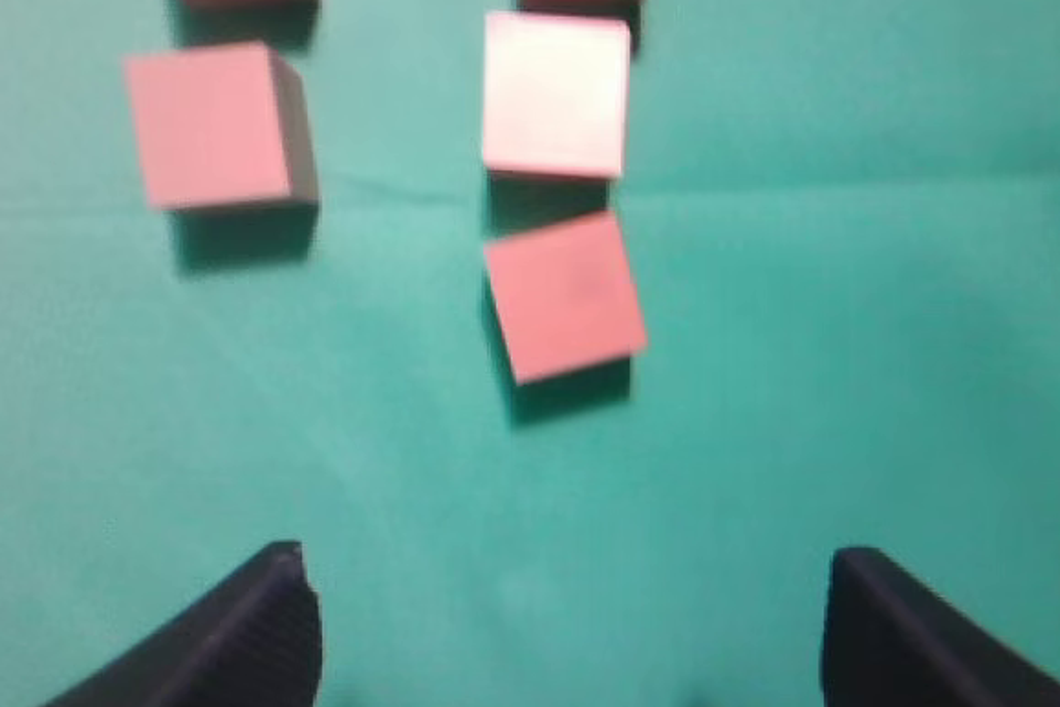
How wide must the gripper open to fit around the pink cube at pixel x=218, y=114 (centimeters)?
Approximately 3.6 cm.
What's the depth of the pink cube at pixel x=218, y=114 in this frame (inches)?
Roughly 7.3 in from the viewpoint.
